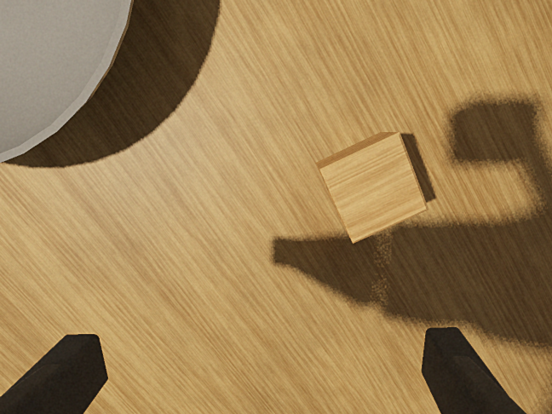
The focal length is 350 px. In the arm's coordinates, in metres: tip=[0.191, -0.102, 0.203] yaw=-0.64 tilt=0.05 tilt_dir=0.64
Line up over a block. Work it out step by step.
Block: at (372, 185)
Where the gripper would land: (279, 240)
Error right in the picture ≈ 0.042 m
Error up in the picture ≈ 0.035 m
Picture right, in the arm's axes = (cos(yaw), sin(yaw)) = (cos(-0.64), sin(-0.64)) = (0.802, -0.597)
Picture up, in the arm's axes = (-sin(yaw), cos(yaw)) = (0.597, 0.802)
Move = error right * picture right + error up * picture up = 0.042 * (0.802, -0.597) + 0.035 * (0.597, 0.802) = (0.055, 0.003) m
Target = tip + move = (0.191, -0.102) + (0.055, 0.003) = (0.246, -0.099) m
Length of the move = sqrt(0.055^2 + 0.003^2) = 0.055 m
Lined up before moving (within 0.02 m)? 0.055 >= 0.02, so no
